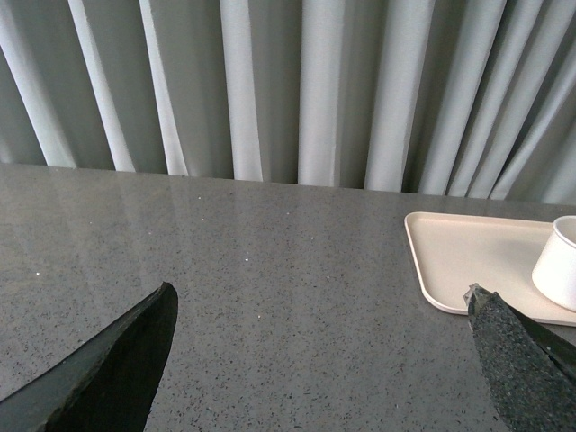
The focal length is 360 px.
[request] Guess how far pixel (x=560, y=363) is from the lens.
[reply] 7.0 cm
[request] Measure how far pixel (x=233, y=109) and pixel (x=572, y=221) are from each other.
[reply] 52.3 cm
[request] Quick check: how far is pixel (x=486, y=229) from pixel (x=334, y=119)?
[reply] 30.7 cm
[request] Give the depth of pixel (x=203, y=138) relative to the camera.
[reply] 69.7 cm
